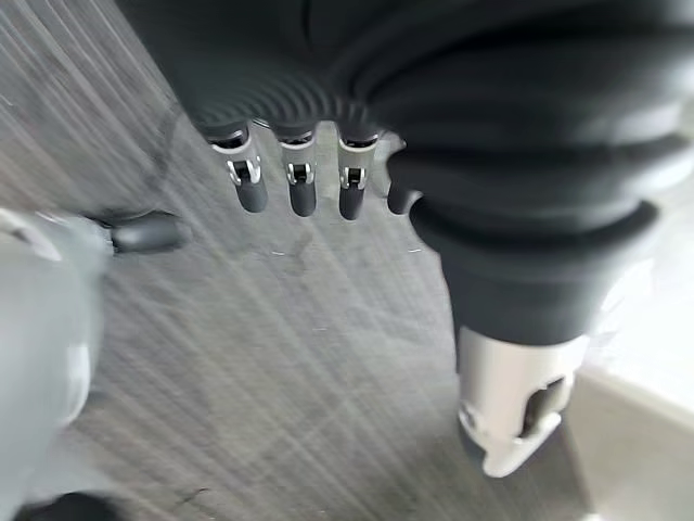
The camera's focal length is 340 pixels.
[INFO] camera depth of pixel (287, 74): 69 mm
[INFO] distance camera to pixel (213, 118): 93 mm
[INFO] distance camera to pixel (422, 181): 63 mm
[INFO] pixel (306, 227) z-depth: 650 mm
[INFO] pixel (295, 199) depth value: 195 mm
